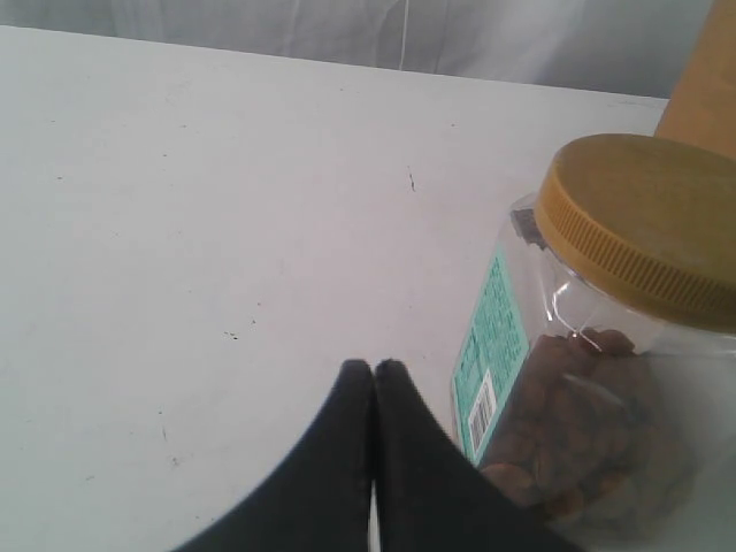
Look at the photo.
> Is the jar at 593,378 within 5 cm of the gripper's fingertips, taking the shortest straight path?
no
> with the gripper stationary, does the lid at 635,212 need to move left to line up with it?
yes
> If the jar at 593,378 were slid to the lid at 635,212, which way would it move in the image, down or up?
up
